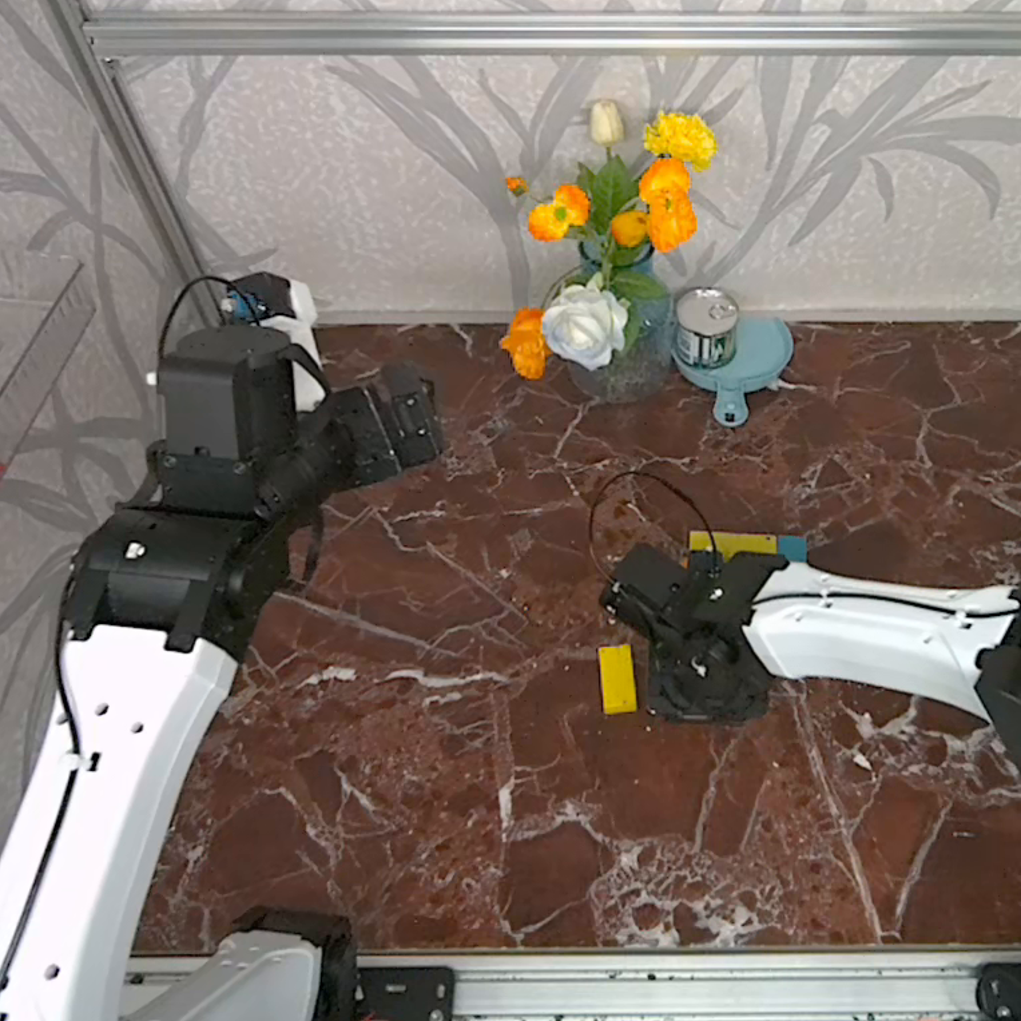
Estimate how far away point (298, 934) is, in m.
0.650
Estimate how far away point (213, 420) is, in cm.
49.5
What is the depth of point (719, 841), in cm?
83.9
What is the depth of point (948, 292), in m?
1.259
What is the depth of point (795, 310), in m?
1.273
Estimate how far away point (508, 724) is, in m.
0.908
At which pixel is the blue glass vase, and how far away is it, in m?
(614, 270), 1.016 m
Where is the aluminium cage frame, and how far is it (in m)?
(123, 36), 0.951 m
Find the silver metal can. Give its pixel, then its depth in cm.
(706, 313), 116.3 cm
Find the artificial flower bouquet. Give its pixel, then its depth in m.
(639, 197), 0.786 m
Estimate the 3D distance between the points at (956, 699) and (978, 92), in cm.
72.3
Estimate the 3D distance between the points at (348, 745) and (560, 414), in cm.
42.4
